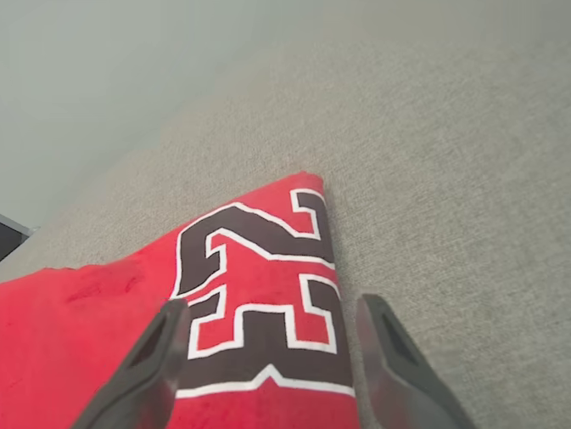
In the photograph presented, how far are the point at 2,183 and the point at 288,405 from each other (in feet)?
2.729

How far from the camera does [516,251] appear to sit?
0.122 m

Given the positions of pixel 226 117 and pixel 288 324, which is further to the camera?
pixel 226 117

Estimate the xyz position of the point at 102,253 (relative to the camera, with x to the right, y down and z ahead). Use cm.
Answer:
(-12.5, 2.7, 28.0)

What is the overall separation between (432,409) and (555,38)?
0.144 metres

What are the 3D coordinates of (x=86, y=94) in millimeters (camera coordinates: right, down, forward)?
(-297, -177, 643)

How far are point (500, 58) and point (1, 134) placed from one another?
744 millimetres

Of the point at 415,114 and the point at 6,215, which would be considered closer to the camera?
the point at 415,114

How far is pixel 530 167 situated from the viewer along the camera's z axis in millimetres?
134

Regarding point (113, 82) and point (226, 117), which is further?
point (113, 82)

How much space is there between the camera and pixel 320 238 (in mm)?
150

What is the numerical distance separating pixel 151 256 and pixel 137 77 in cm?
51.7

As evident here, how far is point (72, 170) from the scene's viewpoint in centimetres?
74.4

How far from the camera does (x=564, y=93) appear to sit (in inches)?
5.55

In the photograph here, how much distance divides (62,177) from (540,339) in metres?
0.804

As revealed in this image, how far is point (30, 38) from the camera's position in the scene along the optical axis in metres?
0.579

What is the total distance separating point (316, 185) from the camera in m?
0.169

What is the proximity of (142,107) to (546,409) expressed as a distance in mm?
673

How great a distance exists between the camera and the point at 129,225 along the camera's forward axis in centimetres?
27.7

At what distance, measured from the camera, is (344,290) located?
14.9cm

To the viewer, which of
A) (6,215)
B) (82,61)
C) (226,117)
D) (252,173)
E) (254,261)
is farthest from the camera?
(6,215)

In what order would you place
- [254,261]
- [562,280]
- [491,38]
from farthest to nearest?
[491,38] > [254,261] > [562,280]

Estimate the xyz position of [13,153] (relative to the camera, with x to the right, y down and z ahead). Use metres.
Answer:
(-0.457, -0.103, 0.705)
